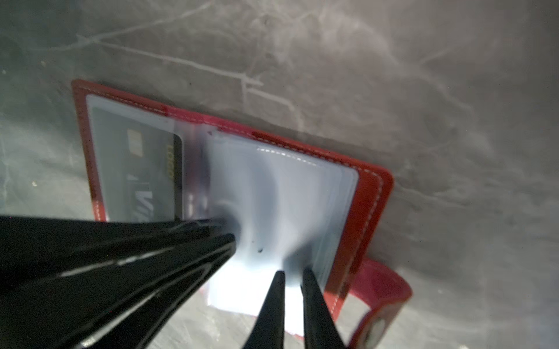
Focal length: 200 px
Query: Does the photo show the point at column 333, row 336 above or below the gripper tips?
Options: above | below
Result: below
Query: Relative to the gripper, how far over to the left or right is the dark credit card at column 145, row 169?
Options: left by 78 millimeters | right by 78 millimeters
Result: left by 78 millimeters
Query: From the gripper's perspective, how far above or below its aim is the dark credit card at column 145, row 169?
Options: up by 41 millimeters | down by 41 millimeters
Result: up by 41 millimeters
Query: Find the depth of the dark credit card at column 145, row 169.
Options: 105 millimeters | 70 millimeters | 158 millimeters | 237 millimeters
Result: 105 millimeters
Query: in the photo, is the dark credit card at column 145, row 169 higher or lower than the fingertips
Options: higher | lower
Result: higher
